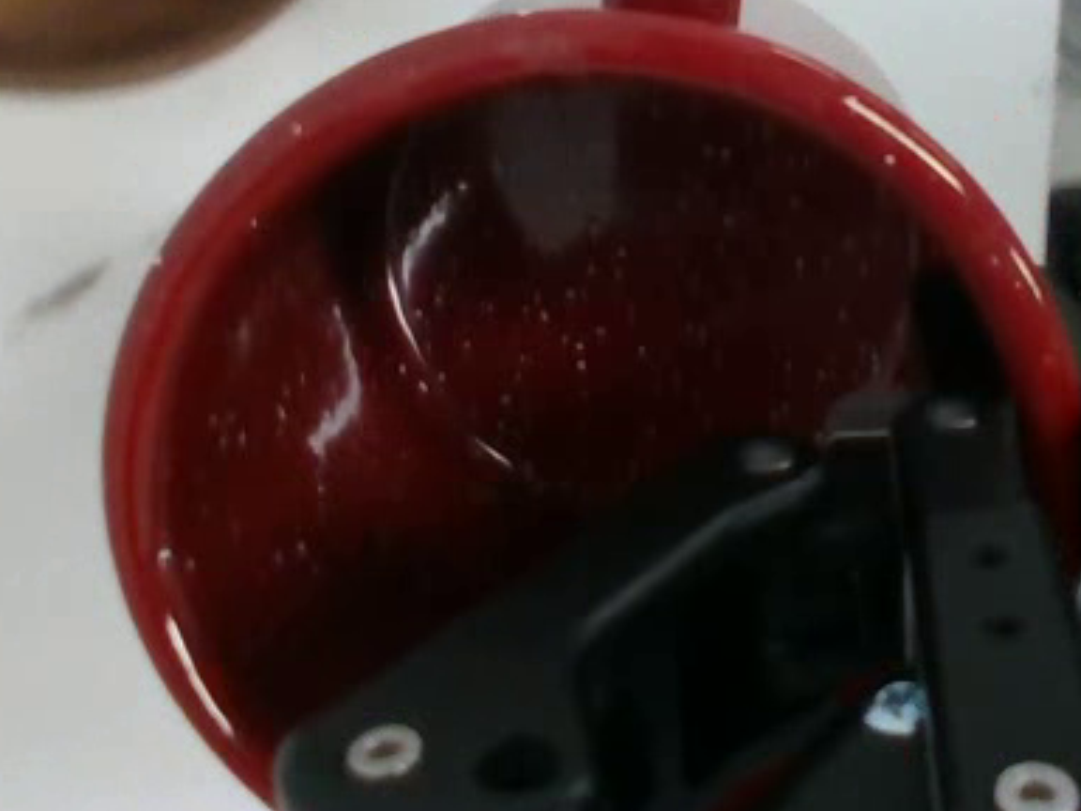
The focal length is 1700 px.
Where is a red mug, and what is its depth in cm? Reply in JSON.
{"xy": [544, 252], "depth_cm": 21.9}
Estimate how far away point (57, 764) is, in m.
0.354
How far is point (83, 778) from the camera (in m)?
0.354
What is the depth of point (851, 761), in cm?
10.7
